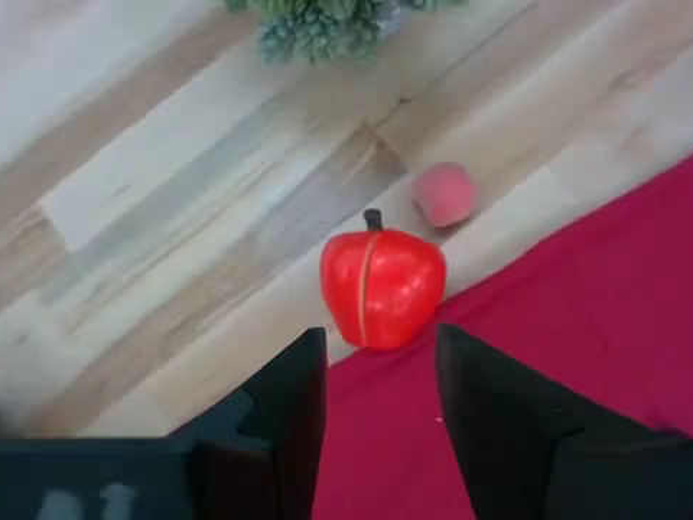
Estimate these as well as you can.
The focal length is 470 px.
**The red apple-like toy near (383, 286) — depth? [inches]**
8

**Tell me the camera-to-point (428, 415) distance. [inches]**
9

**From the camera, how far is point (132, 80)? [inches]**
11

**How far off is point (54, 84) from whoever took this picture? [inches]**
12

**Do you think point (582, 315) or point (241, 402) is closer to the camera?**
point (241, 402)

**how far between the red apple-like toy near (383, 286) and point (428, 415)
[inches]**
3

